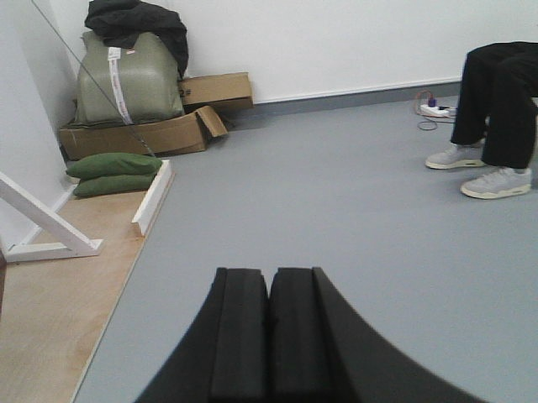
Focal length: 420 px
i need the depth for the green sack located at column 107, row 164
Measure in feet. Approximately 7.2 ft.
Could you tell me the width of the green sack located at column 107, row 164 (feet)? 0.4 ft wide.
